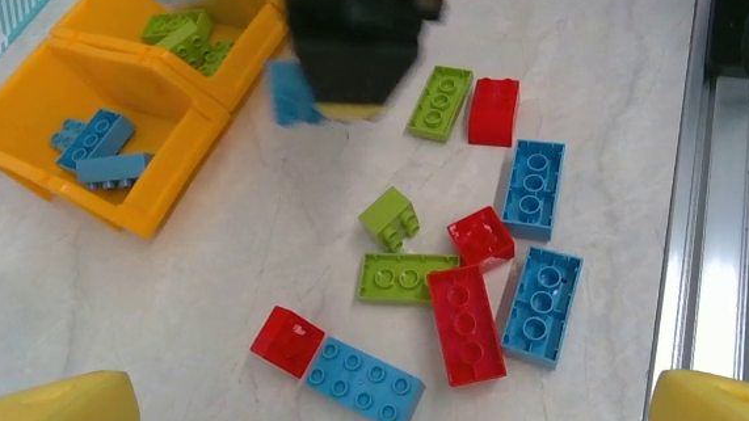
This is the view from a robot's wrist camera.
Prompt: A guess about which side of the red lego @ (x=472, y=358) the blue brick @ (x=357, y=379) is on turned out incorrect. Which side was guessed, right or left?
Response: right

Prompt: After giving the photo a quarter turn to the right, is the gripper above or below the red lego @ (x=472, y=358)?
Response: above

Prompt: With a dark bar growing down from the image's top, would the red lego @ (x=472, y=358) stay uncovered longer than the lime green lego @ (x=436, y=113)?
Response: yes

